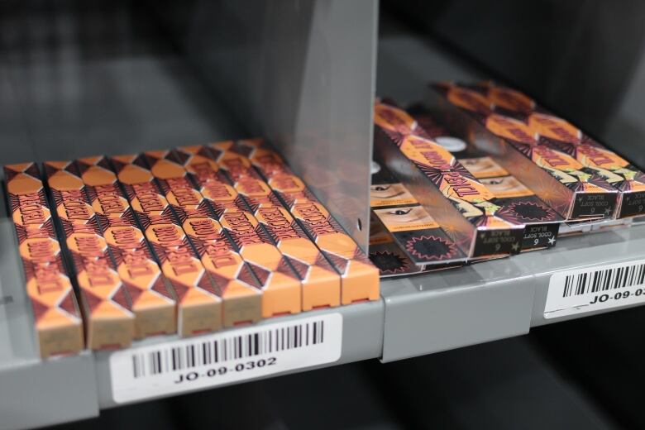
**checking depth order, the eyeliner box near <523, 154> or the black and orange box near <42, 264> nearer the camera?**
black and orange box

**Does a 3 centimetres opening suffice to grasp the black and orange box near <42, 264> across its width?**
Yes

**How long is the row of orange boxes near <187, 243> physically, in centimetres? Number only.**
16.8

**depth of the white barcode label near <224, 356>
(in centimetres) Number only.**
56.1

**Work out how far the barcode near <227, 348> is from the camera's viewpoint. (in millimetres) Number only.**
560

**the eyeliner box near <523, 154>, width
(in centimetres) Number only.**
2.6

